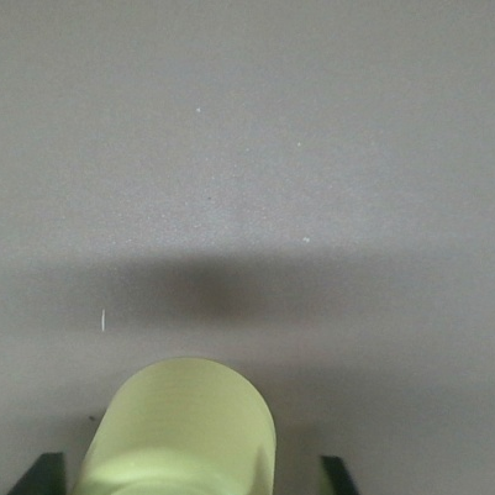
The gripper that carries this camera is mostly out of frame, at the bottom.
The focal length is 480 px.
Does the hand have to go higher or lower in its camera image to point at the cup at column 183, row 419?
Up

Camera-to-cup at column 183, row 419 range?
0.145 meters

Relative to the gripper, how far over to the left or right is the cup at column 183, row 419?
0.003 meters to the left

